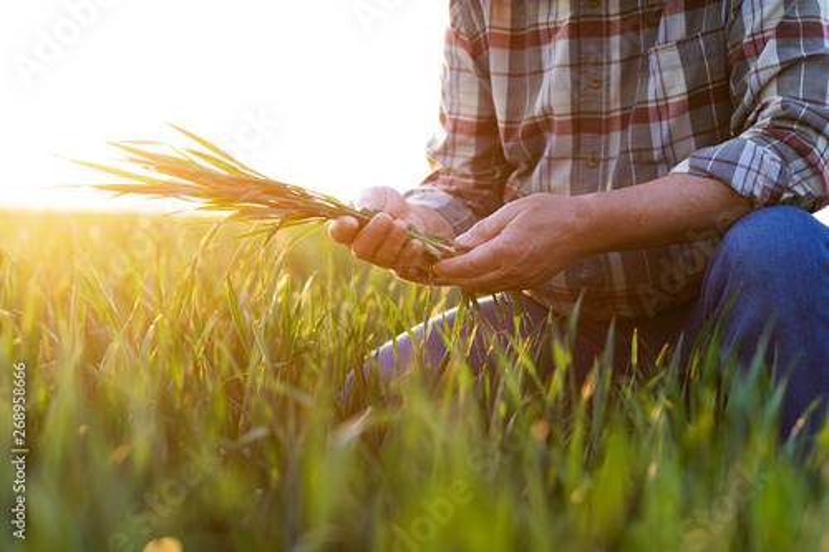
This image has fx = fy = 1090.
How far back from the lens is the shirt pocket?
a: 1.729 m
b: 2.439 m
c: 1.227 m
c
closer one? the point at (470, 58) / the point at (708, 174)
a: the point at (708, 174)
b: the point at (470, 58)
a
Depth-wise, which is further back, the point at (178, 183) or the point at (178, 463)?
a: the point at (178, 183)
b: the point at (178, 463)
a
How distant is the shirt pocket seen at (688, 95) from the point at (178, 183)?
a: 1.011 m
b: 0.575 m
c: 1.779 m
b
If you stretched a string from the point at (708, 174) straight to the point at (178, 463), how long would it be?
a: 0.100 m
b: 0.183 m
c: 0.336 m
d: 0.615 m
d
